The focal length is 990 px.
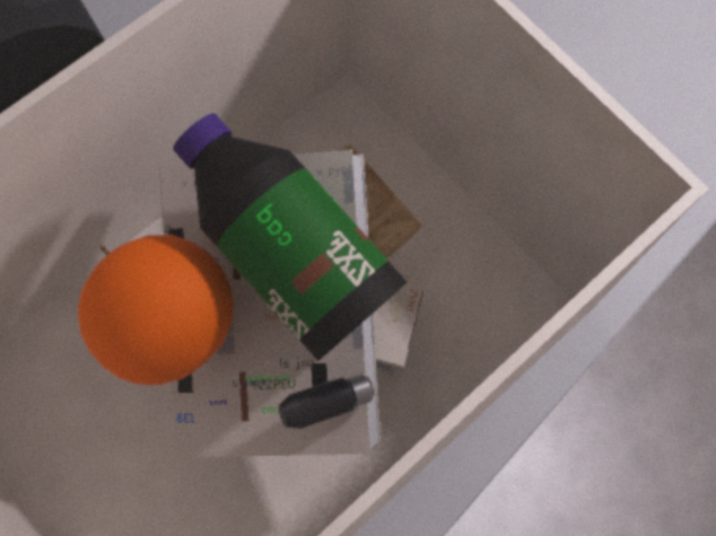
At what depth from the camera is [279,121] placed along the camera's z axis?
0.730 meters

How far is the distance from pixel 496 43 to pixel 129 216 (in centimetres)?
27.4

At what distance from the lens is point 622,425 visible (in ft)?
4.894

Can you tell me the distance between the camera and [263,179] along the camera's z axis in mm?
501

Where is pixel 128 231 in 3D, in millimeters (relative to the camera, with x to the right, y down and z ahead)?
(-158, -25, 688)

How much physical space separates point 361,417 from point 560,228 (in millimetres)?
190

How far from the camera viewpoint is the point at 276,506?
64.7 cm

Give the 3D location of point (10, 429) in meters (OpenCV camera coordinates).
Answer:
(-0.227, 0.106, 0.655)

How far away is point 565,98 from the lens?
534 mm

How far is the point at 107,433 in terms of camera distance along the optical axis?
65.8 centimetres

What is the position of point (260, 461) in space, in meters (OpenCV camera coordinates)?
(-0.064, 0.128, 0.656)

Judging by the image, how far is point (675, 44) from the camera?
77.9cm

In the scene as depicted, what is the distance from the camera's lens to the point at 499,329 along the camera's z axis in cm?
69.3

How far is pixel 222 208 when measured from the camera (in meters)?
0.503
